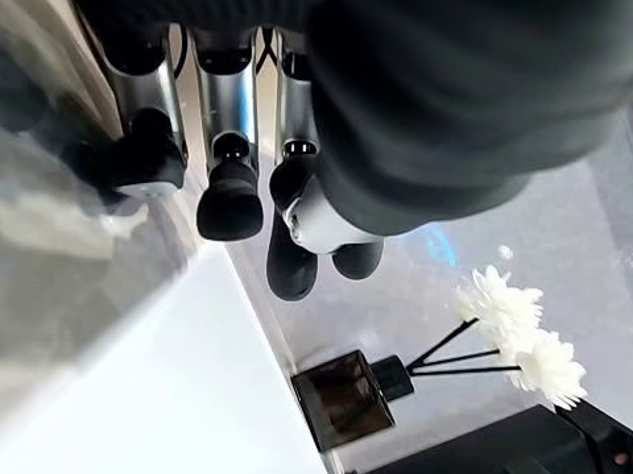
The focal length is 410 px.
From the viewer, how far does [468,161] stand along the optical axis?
6.4 cm

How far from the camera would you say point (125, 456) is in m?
0.083

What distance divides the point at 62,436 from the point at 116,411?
2.1 centimetres

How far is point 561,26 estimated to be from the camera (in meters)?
0.045

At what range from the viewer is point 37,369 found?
5.4 cm

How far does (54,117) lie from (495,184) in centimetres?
9.3

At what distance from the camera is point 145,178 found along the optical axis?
116 mm

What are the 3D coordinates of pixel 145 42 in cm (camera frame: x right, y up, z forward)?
(-4.4, 5.0, 10.6)

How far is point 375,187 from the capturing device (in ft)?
0.247

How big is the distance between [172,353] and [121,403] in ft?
0.138

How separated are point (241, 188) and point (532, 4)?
0.107m

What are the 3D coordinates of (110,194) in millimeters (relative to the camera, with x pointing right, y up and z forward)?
(-59, 12, 115)

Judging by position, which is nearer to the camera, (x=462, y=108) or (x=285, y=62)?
(x=462, y=108)

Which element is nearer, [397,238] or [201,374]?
[201,374]

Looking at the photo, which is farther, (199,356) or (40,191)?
(199,356)

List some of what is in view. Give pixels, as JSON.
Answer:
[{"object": "dark diffuser bottle", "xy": [346, 400]}]

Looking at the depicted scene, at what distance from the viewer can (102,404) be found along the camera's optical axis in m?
0.075

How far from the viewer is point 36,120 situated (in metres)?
0.084
